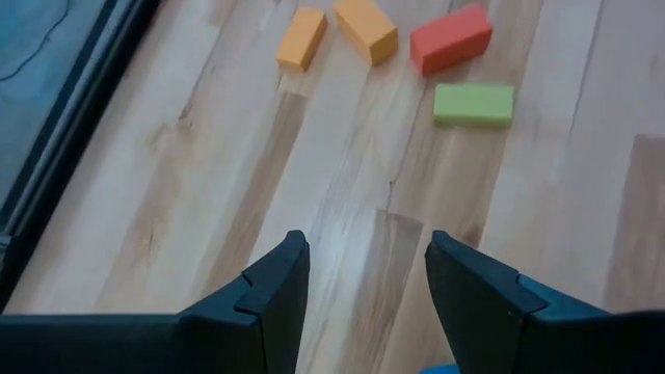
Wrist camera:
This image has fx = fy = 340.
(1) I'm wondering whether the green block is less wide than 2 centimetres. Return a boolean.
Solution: false
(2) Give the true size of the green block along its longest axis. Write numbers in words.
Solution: six centimetres
